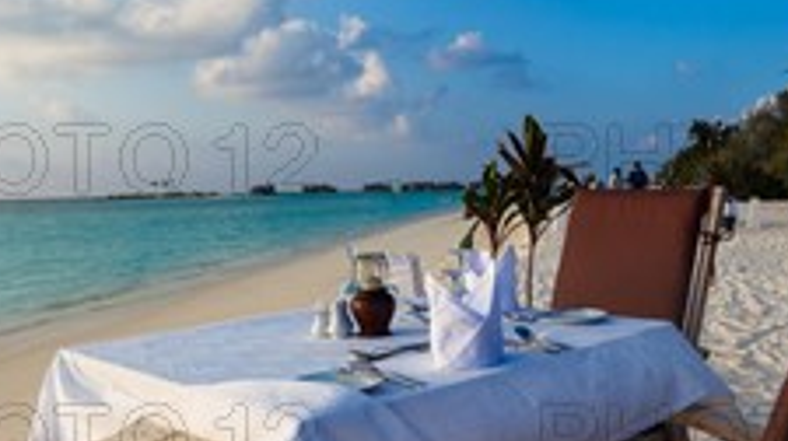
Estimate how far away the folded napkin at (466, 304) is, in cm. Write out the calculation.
Edges: (472, 254), (472, 369)
Real span ≈ 27.7 cm
Span in the image = 369 − 254 = 115 px
Focal length ≈ 860 px
Depth = focal length × real span / span in the image = 860 × 27.7 / 115 = 207.1 cm
